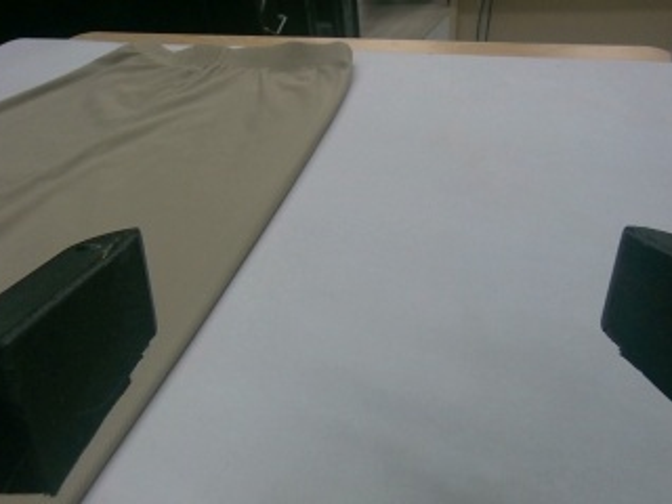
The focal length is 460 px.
pixel (427, 246) z distance from camera: 21.9 centimetres.
sensor-to-pixel (412, 435) distance: 14.9 centimetres.
line length pixel (376, 139) to pixel (427, 246): 11.8 centimetres.
foreground pick, pixel (376, 139) vs pixel (532, 66): Pixel (376, 139).
Euclidean pixel (412, 435)–pixel (171, 154): 26.4 centimetres.
pixel (547, 330) depth (from camera): 17.2 centimetres.
spatial distance pixel (532, 66) to pixel (547, 330): 28.1 centimetres.
